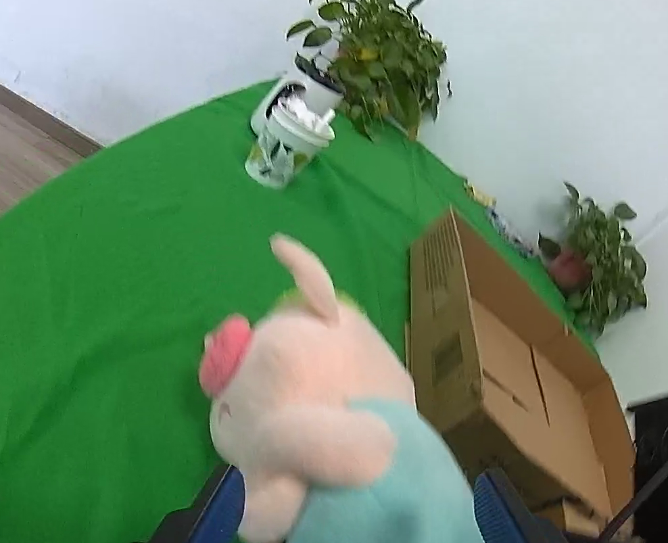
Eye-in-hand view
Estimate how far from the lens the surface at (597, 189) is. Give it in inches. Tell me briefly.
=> The surface at (597, 189) appears at a camera distance of 49.8 in.
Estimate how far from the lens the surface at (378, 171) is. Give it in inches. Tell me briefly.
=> The surface at (378, 171) appears at a camera distance of 29.8 in.
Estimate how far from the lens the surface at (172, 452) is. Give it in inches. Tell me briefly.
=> The surface at (172, 452) appears at a camera distance of 7.4 in.
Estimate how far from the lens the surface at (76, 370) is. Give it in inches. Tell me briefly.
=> The surface at (76, 370) appears at a camera distance of 7.3 in.
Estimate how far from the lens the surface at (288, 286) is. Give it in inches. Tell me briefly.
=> The surface at (288, 286) appears at a camera distance of 13.5 in.
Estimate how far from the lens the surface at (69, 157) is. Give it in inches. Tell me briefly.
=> The surface at (69, 157) appears at a camera distance of 58.7 in.
